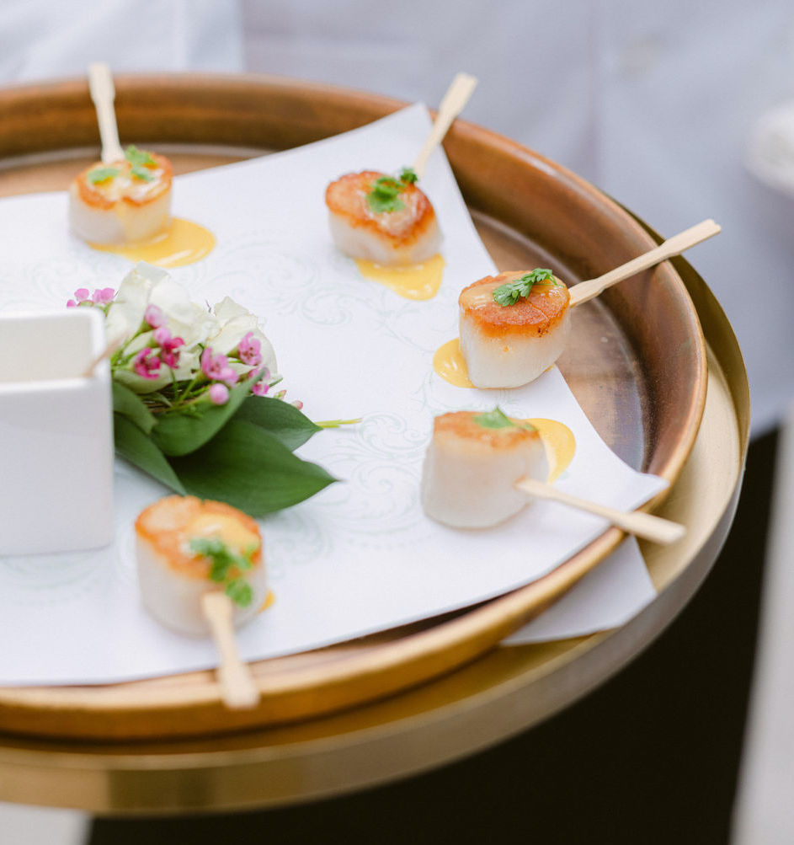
**Question:** What's the depth of the scallop on skewer near column 504, row 477 in this frame?
Options: 0.22 m | 0.47 m
**Answer:** 0.47 m

**Question:** Find which of the cilantro garnish near column 523, row 286 and the seared scallop near column 198, row 560 lies farther from the camera.
Options: the cilantro garnish | the seared scallop
**Answer:** the cilantro garnish

**Question:** What would a ruler say the scallop on skewer near column 504, row 477 is, lengthwise?
Options: 0.09 m | 0.14 m
**Answer:** 0.09 m

**Question:** Give your best guess for how wide the seared scallop near column 198, row 560 is.
Options: 0.04 m | 0.06 m
**Answer:** 0.04 m

**Question:** open gripper how much for the green leaf near column 250, row 470?
Options: 0.03 m | 0.05 m
**Answer:** 0.03 m

